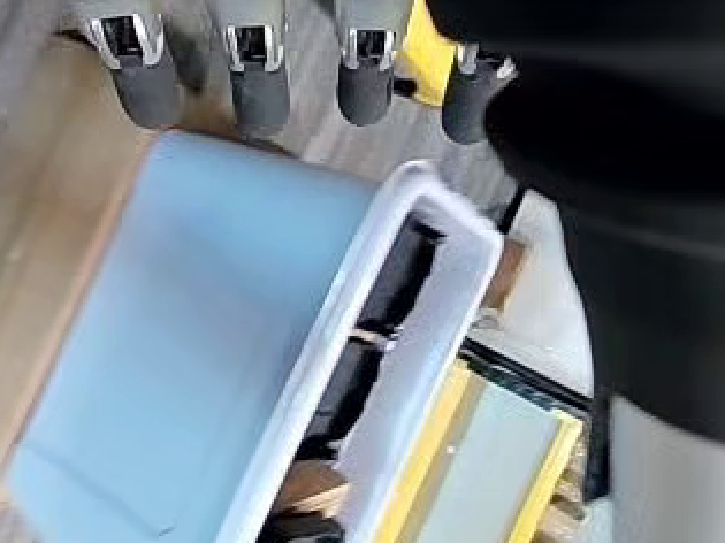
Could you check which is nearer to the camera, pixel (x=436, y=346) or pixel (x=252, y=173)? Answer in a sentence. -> Pixel (x=252, y=173) is nearer the lens.
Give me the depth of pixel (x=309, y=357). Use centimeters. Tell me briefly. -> Maybe 46.2 centimetres.
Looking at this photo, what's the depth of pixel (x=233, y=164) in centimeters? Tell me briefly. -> 54.6 centimetres from the camera.
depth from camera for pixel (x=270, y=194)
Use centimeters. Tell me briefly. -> Looks like 52.3 centimetres.
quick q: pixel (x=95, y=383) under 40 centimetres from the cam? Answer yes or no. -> No
